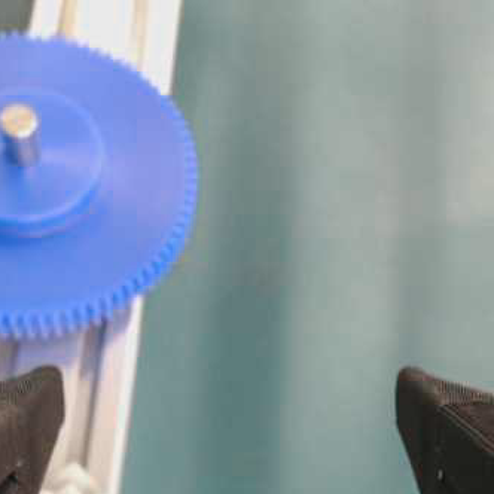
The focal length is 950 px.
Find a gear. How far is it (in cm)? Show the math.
Position in the image: (27, 244)
Edge pixels: (23, 36), (23, 338)
Apparent size = 338 - 36 = 302 px
Physical size ≈ 11.2 cm
Distance from the camera = focal length × physical size / apparent size = 950 × 11.2 / 302 = 35.2 cm
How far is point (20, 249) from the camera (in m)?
0.320
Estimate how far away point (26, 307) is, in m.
0.317
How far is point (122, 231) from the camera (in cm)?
32.8
